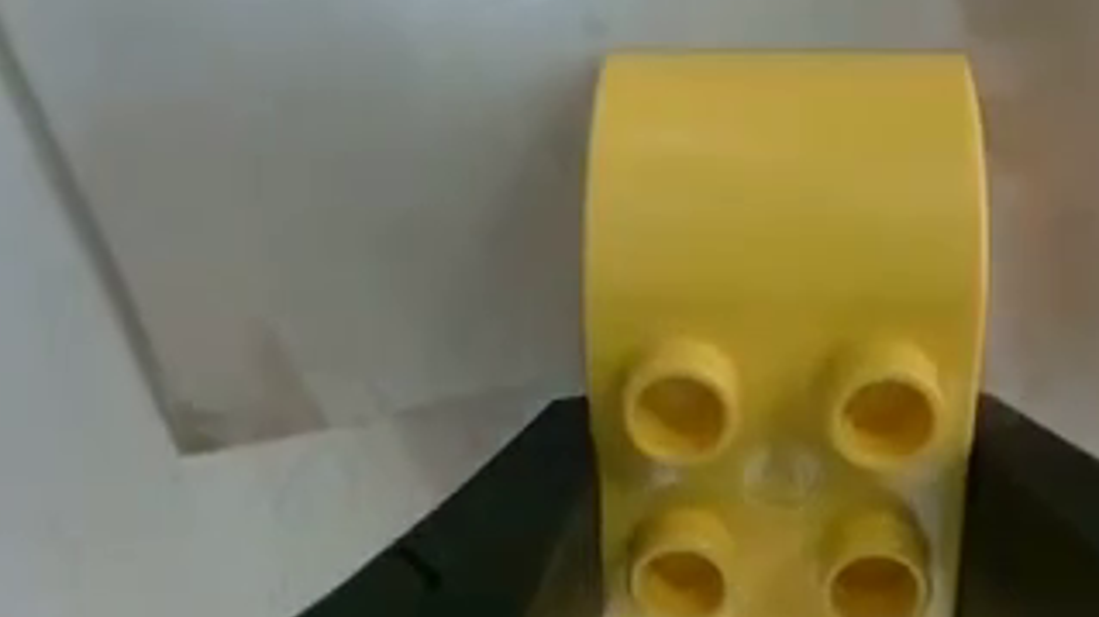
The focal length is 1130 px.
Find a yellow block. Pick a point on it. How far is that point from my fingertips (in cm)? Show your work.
Where the fingertips would meet: at (792, 457), depth: about 10.9 cm
Yellow block: at (783, 222), depth: about 8.9 cm
Ahead = object depth - fingertip depth = 8.9 - 10.9 = -2.0 cm
Right of the fingertips: about -0.3 cm
Down from the fingertips: about -2.2 cm
Straight-line distance = sqrt(ahead^2 + right^2 + down^2) = sqrt((-2.0)^2 + (-0.3)^2 + (-2.2)^2) = 3.0 cm
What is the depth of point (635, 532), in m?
0.10
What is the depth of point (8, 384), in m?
0.12
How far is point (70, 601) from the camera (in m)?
0.13
